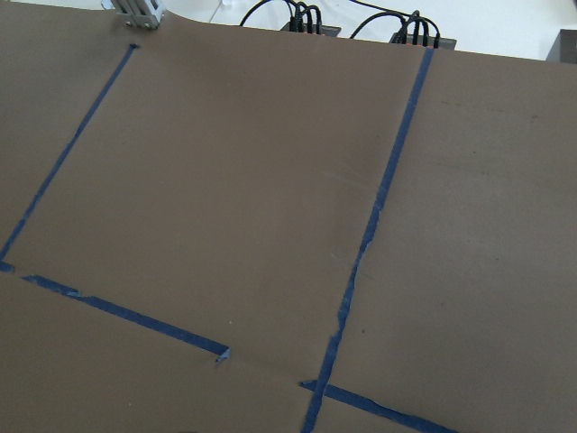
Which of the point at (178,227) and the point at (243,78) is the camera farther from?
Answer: the point at (243,78)
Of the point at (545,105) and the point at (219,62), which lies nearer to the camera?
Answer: the point at (545,105)
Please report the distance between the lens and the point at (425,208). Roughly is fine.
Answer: 412 millimetres
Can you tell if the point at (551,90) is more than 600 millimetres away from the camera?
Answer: no
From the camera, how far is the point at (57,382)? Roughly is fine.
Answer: 402 millimetres
